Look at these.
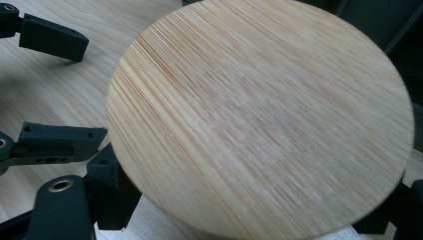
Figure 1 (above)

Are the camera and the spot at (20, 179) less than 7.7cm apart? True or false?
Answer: false
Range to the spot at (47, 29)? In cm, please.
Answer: Close to 15.4cm.
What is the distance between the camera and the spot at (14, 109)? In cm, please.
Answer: Estimated at 15.9cm.
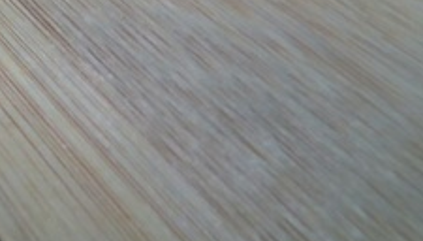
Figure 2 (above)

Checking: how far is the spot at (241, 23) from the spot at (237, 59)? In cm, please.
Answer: They're about 0.8cm apart.
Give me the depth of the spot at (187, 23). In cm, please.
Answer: 7.2cm, roughly.
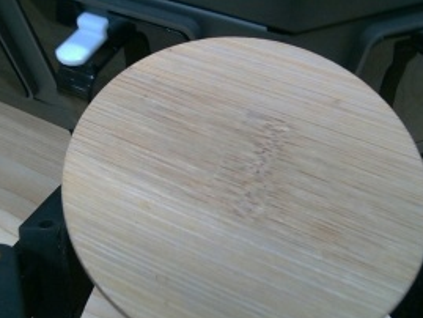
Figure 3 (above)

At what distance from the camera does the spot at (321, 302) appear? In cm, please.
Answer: That's 6.0cm.
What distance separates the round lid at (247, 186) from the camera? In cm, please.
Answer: Depth: 6.8cm.
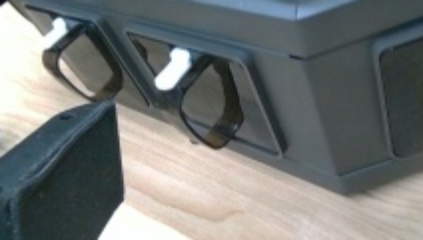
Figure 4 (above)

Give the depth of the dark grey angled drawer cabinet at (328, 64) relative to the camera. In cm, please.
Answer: 17.0cm.
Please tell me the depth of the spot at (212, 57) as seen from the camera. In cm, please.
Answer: Estimated at 20.1cm.
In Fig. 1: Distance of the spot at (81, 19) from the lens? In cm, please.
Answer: Roughly 21.3cm.
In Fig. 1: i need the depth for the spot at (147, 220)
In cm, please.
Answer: It's roughly 11.6cm from the lens.
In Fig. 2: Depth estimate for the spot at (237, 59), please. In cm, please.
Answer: Roughly 7.0cm from the viewpoint.
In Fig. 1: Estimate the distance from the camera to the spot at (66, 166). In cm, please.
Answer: I'd say 13.5cm.
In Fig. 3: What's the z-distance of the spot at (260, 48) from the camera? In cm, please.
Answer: 8.1cm from the camera.
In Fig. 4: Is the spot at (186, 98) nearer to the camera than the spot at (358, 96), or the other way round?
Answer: The spot at (358, 96) is the nearer one.
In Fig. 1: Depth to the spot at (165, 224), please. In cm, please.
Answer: About 11.5cm from the camera.
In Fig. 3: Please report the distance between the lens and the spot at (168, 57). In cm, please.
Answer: The depth is 8.0cm.
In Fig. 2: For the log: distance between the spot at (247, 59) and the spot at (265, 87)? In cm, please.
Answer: ~0.6cm
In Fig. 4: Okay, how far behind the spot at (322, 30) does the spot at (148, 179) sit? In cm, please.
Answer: 16.4cm behind.
